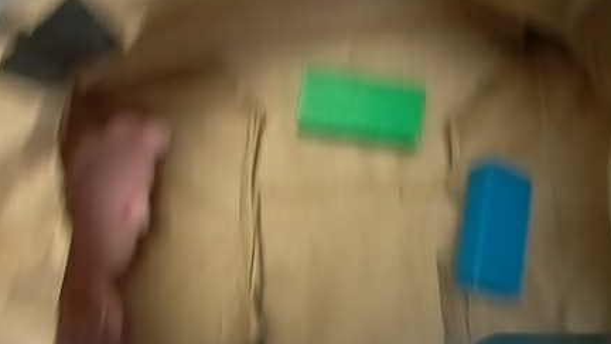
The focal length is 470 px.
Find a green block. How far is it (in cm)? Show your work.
Position in the image: (351, 106)
Edge pixels: (300, 100), (423, 116)
Apparent size = sqrt((423 - 300)^2 + (116 - 100)^2) = 124 px
True size ≈ 6.2 cm
Distance = focal length * true size / apparent size = 470 * 6.2 / 124 = 23.5 cm
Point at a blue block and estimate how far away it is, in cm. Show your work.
Position in the image: (498, 191)
Edge pixels: (486, 291), (504, 164)
Apparent size = sqrt((504 - 486)^2 + (291 - 164)^2) = 128 px
True size ≈ 6.2 cm
Distance = focal length * true size / apparent size = 470 * 6.2 / 128 = 22.8 cm
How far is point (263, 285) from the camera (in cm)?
24.6
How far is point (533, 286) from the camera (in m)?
0.232
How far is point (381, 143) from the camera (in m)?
0.244
